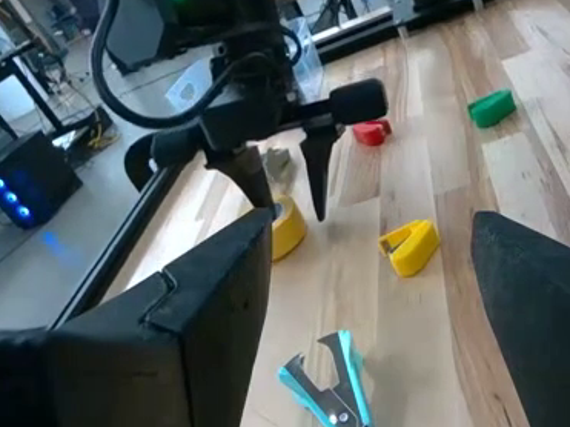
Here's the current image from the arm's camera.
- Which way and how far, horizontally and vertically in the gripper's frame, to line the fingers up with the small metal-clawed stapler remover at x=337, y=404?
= left by 0.3 in, down by 5.9 in
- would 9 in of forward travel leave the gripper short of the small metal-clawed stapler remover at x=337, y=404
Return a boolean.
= false
